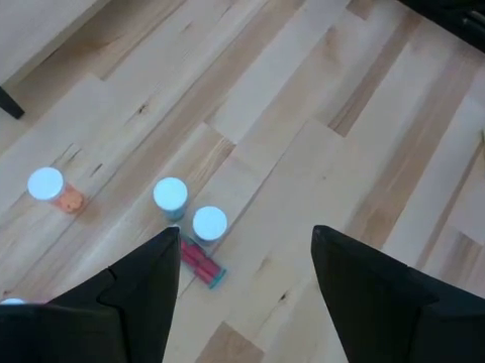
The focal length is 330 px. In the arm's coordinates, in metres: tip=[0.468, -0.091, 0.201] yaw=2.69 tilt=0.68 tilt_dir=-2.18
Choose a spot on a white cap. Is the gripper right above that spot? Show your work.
White cap: pixel (45, 183)
Spot straight below the gripper: (201, 274)
Gap right in the picture ≈ -0.124 m
Gap up in the picture ≈ 0.064 m
Picture right, in the arm's axes = (cos(yaw), sin(yaw)) = (cos(2.69), sin(2.69)) = (-0.900, 0.436)
Picture up, in the arm's axes = (-sin(yaw), cos(yaw)) = (-0.436, -0.900)
Move = gap right · picture right + gap up · picture up = -0.124 · (-0.900, 0.436) + 0.064 · (-0.436, -0.900) = (0.084, -0.112) m
New position = tip + move = (0.468, -0.091) + (0.084, -0.112) = (0.552, -0.203) m
Distance to move = √(0.084² + (-0.112)²) = 0.140 m
Lined up (within 0.02 m)? 0.140 ≥ 0.02, so no
